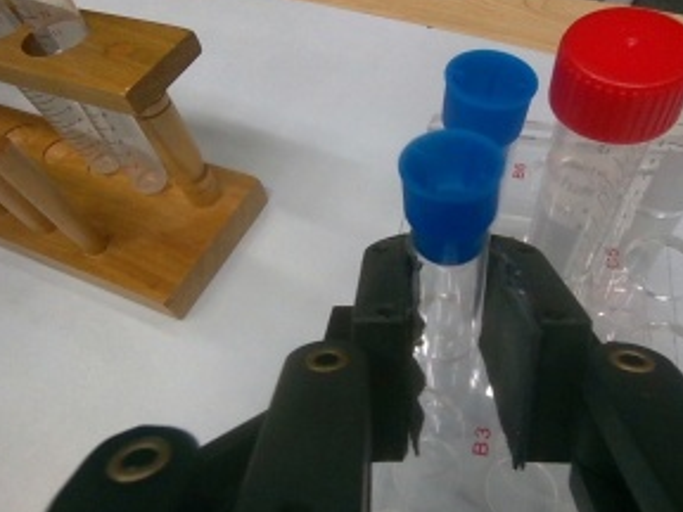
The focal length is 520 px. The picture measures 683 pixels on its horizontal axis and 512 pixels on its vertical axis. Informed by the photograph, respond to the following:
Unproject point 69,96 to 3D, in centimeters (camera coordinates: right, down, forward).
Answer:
(-8.7, -5.2, 17.5)

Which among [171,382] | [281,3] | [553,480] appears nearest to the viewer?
[553,480]

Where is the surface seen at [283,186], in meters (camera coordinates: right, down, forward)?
(-0.026, -0.033, 0.246)

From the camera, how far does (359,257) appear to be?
0.705 ft

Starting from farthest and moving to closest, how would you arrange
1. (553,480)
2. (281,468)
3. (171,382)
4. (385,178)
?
(385,178)
(171,382)
(553,480)
(281,468)

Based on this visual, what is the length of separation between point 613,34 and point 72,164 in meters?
0.248

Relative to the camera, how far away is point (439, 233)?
70 millimetres

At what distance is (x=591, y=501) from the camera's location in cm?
6.8

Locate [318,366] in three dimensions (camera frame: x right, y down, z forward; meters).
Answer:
(-0.003, 0.015, 0.070)

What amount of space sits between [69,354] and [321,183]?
12.4cm

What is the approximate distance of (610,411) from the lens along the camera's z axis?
6.0cm

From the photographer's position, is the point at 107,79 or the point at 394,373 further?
the point at 107,79

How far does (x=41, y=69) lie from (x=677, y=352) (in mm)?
231

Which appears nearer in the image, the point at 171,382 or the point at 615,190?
the point at 615,190

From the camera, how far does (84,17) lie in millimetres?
188

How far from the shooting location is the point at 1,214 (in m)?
0.243

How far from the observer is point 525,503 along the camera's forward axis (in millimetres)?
146

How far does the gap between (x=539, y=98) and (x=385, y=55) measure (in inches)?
3.63

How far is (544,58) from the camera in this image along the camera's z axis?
26.8cm

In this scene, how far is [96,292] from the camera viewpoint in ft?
0.749

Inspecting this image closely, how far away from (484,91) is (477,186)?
29 millimetres

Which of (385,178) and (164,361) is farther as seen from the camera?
(385,178)
